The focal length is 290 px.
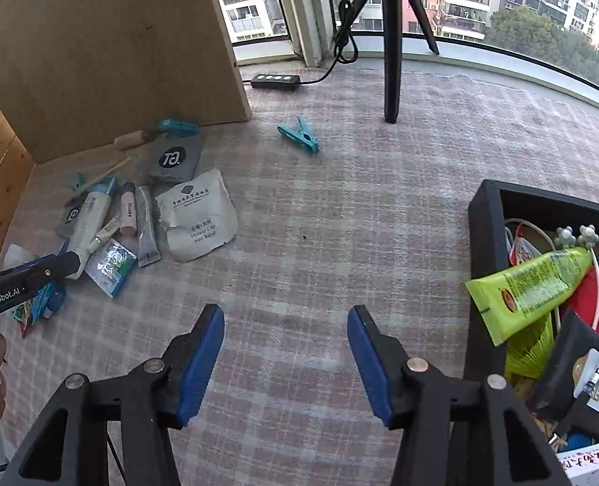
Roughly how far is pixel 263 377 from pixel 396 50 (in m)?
0.326

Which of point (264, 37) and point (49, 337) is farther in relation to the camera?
point (264, 37)

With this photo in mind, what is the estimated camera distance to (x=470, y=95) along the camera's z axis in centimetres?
28.8

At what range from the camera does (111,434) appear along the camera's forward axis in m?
0.202

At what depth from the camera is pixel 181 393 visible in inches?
2.65

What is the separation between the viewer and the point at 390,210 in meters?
0.250

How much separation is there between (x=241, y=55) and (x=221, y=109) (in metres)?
0.137

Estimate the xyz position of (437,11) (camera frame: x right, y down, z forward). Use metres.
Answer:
(0.205, -0.328, 0.272)

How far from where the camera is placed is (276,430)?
0.193m

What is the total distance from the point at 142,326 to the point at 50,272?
4.28 inches

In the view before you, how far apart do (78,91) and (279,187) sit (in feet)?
1.133

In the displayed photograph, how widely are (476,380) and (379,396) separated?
14.5cm

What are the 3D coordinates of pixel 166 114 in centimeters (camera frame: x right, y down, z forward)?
(-17.4, -16.9, 32.1)

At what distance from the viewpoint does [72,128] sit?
0.344m

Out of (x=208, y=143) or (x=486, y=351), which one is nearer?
(x=486, y=351)

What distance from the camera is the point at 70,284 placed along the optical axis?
0.281 meters

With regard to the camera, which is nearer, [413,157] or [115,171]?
[413,157]

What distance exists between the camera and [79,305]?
0.267 meters

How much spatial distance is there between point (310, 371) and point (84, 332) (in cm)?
26.1

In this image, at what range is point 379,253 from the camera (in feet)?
0.774

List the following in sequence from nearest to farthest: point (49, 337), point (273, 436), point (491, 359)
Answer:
point (491, 359), point (273, 436), point (49, 337)

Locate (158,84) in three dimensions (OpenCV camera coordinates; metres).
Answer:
(-0.171, -0.195, 0.281)

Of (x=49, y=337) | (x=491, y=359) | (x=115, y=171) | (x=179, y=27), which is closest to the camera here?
(x=491, y=359)
